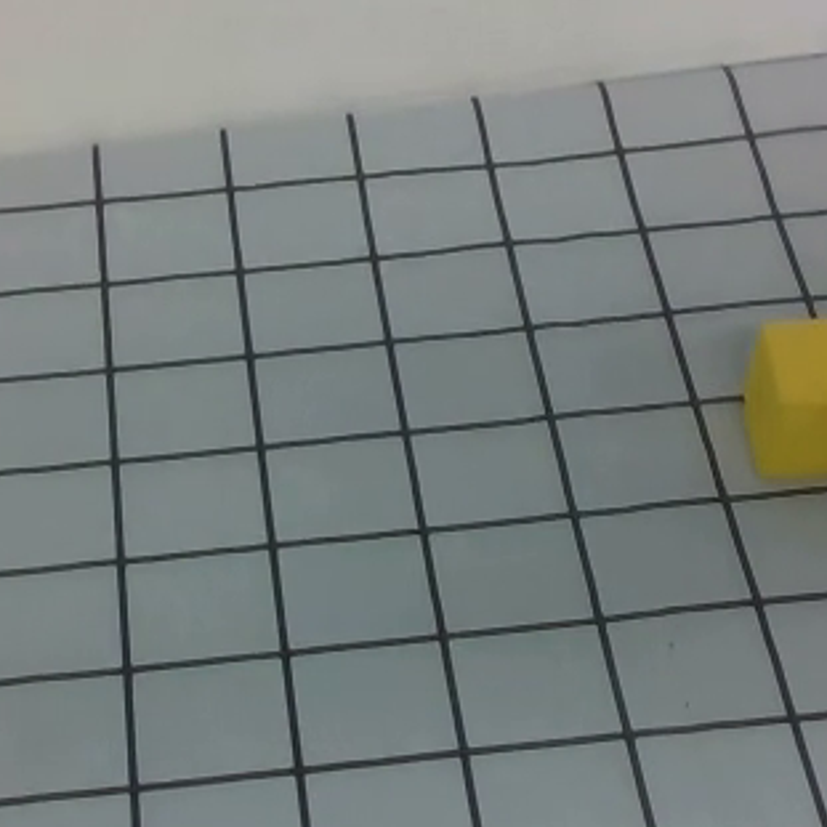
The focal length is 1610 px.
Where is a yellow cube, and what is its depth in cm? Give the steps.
Pixel: (823, 394)
Endpoints: (817, 321), (823, 480)
Span in pixels = sqrt((823 - 817)^2 + (480 - 321)^2) = 159 px
Physical span: about 5.5 cm
Distance from the camera = focal length * physical span / span in pixels = 1610 * 5.5 / 159 = 55.7 cm
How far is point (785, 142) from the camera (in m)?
0.667
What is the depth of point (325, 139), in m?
0.680
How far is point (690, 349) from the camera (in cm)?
60.5
